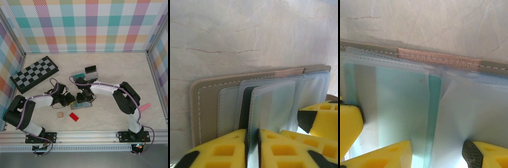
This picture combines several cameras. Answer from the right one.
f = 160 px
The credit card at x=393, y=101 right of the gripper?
no
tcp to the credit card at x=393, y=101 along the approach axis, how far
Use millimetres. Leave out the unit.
8
